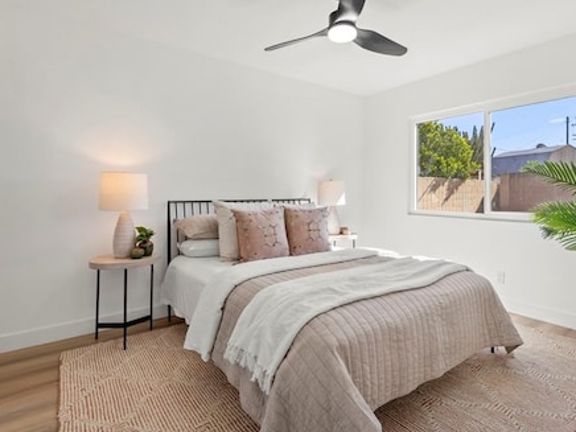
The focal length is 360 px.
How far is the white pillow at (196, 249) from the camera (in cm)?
312.7
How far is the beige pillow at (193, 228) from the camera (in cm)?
318.2
